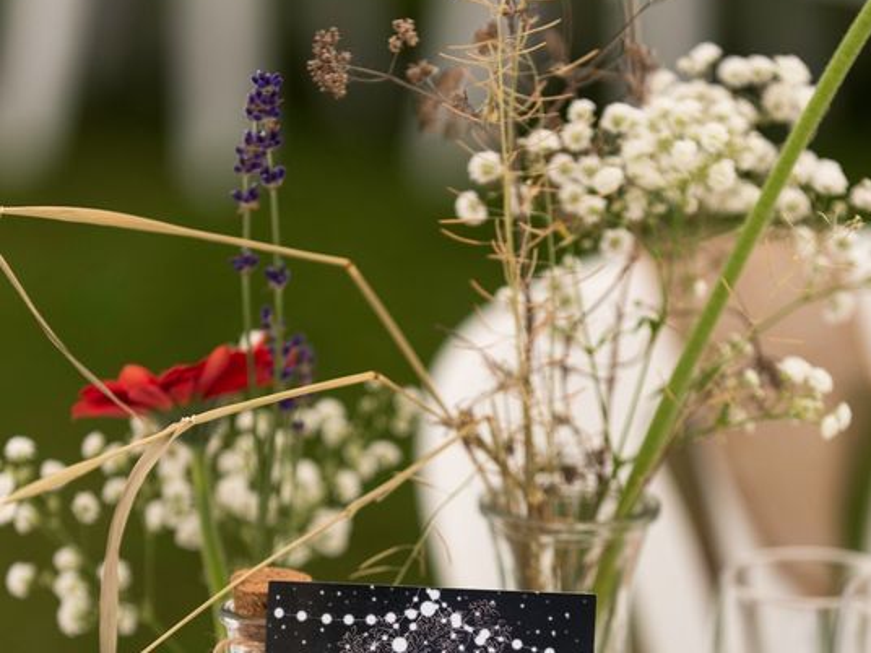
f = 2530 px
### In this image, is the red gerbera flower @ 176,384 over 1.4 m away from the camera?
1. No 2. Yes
1. No

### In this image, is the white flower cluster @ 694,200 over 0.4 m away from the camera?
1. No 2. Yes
2. Yes

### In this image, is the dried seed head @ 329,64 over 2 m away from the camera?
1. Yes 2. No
2. No

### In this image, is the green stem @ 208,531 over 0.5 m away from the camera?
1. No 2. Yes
2. Yes

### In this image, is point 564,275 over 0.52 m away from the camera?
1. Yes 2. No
1. Yes

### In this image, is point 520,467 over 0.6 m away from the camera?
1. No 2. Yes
2. Yes

